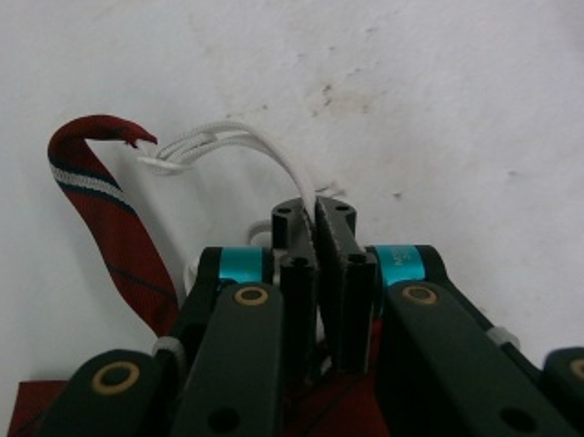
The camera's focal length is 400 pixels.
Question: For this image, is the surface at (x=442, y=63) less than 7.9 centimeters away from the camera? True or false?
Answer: False.

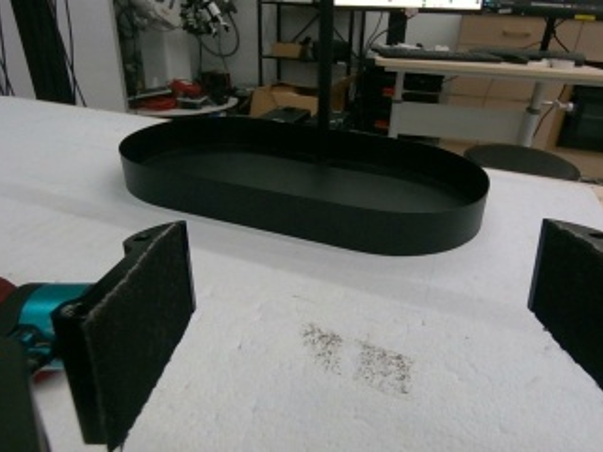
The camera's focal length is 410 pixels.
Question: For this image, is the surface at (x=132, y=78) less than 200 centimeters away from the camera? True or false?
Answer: False.

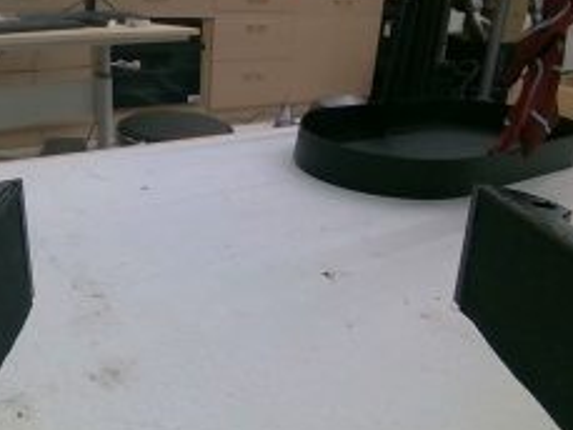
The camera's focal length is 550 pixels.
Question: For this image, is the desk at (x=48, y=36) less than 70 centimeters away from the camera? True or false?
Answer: False.

